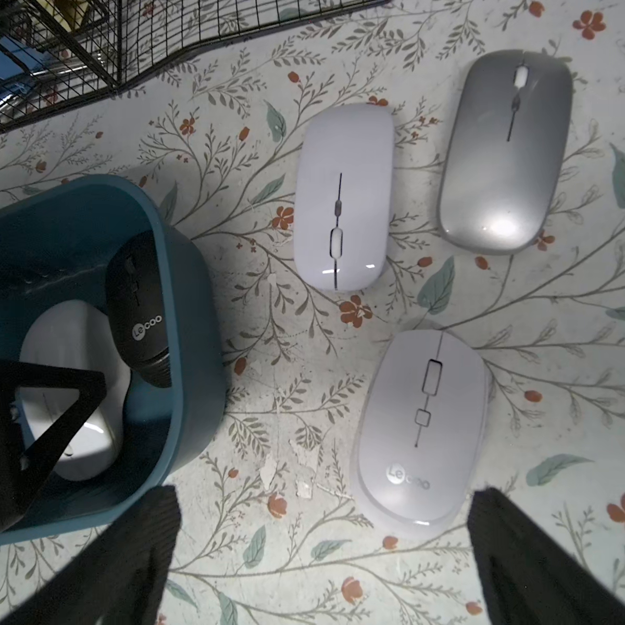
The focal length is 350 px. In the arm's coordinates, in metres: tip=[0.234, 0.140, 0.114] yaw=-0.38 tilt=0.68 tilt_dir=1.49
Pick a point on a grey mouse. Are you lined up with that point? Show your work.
Grey mouse: at (514, 111)
Spot straight below the gripper: (368, 447)
Gap right in the picture ≈ 0.080 m
Gap up in the picture ≈ 0.163 m
Picture right, in the arm's axes = (cos(yaw), sin(yaw)) = (cos(-0.38), sin(-0.38)) = (0.929, -0.371)
Picture up, in the arm's axes = (-sin(yaw), cos(yaw)) = (0.371, 0.929)
Move = gap right × picture right + gap up × picture up = 0.080 × (0.929, -0.371) + 0.163 × (0.371, 0.929) = (0.135, 0.122) m
Target = tip + move = (0.234, 0.140) + (0.135, 0.122) = (0.369, 0.262) m
Distance to move = √(0.135² + 0.122²) = 0.182 m
Lined up (within 0.02 m)? 0.182 ≥ 0.02, so no
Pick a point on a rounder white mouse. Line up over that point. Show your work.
Rounder white mouse: at (69, 339)
Spot straight below the gripper: (368, 447)
Gap right in the picture ≈ -0.193 m
Gap up in the picture ≈ 0.052 m
Picture right, in the arm's axes = (cos(yaw), sin(yaw)) = (cos(-0.38), sin(-0.38)) = (0.929, -0.371)
Picture up, in the arm's axes = (-sin(yaw), cos(yaw)) = (0.371, 0.929)
Move = gap right × picture right + gap up × picture up = -0.193 × (0.929, -0.371) + 0.052 × (0.371, 0.929) = (-0.160, 0.120) m
Target = tip + move = (0.234, 0.140) + (-0.160, 0.120) = (0.074, 0.260) m
Distance to move = √((-0.160)² + 0.120²) = 0.200 m
Lined up before the move (within 0.02 m)? 0.200 ≥ 0.02, so no
